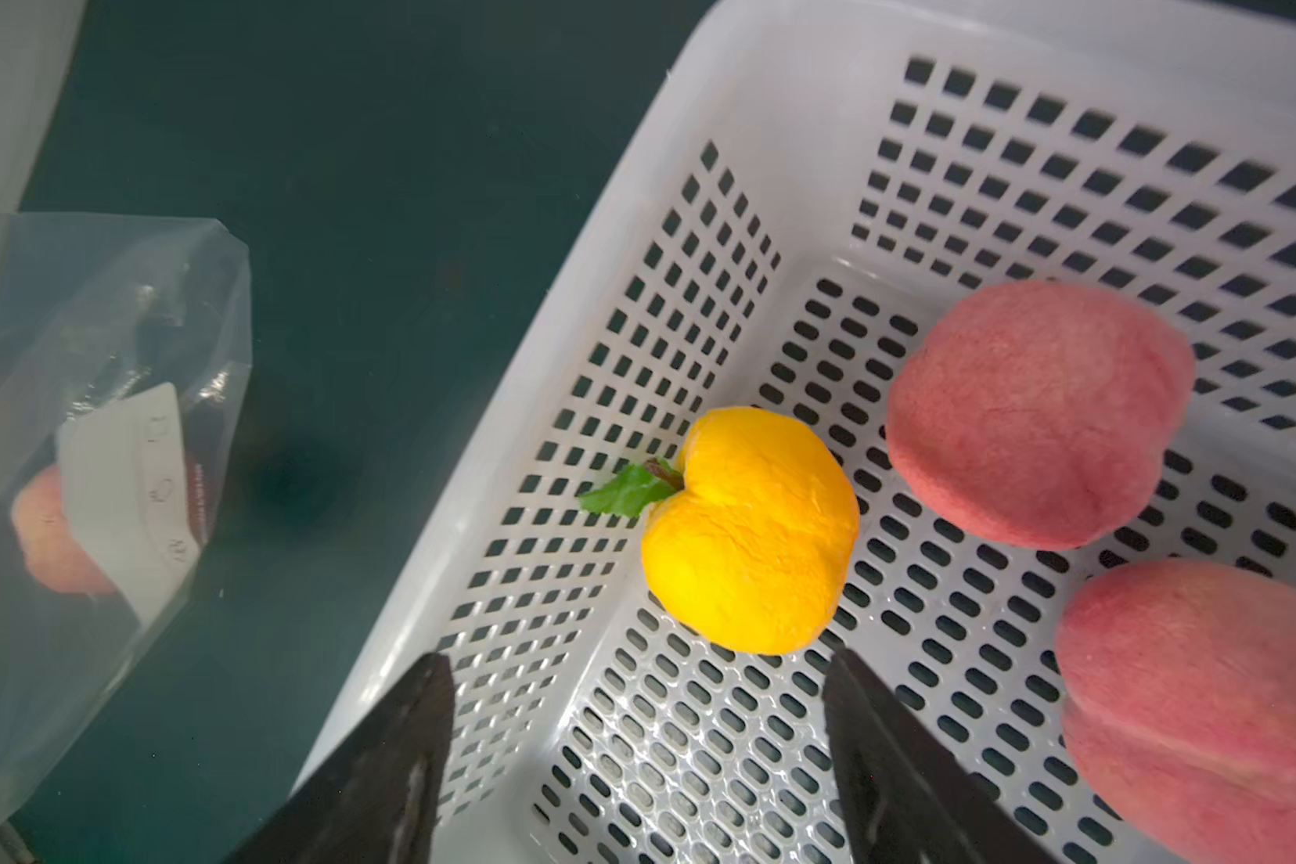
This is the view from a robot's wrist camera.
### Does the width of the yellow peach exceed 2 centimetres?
Yep.

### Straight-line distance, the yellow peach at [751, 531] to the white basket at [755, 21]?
About 12.9 centimetres.

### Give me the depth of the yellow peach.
About 15.5 centimetres.

